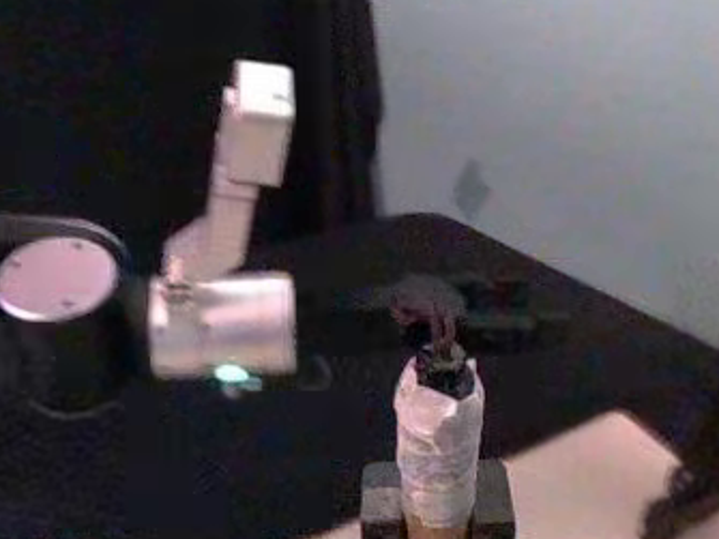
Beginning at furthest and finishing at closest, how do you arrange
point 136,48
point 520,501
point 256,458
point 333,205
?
1. point 333,205
2. point 136,48
3. point 256,458
4. point 520,501

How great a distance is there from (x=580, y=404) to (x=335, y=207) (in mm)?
564

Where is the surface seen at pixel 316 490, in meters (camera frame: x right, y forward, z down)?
(-0.027, 0.551, 0.141)

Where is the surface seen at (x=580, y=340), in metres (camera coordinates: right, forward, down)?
(0.187, 0.712, 0.059)

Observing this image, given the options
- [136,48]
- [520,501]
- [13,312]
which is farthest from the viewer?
[136,48]

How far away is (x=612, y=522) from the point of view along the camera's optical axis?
1.657 feet

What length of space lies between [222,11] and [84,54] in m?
0.166

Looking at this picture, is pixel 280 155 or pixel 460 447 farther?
pixel 280 155

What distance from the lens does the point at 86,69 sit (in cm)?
93.7

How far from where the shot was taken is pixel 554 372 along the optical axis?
2.186 feet

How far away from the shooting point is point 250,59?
102.3 cm

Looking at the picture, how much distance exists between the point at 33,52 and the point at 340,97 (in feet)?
1.195

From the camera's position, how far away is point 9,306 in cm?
41.9

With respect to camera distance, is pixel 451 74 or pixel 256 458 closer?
pixel 256 458

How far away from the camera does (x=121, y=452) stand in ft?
1.999

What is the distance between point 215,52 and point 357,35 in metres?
0.179

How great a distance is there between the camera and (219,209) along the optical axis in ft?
1.295

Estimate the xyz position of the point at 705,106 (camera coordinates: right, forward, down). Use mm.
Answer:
(271, 645, -128)

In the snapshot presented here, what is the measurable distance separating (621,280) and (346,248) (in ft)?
1.006

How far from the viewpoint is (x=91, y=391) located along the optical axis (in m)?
0.456

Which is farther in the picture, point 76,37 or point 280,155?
point 76,37

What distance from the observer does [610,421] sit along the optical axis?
0.595 metres

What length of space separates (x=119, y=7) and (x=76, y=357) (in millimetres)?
612
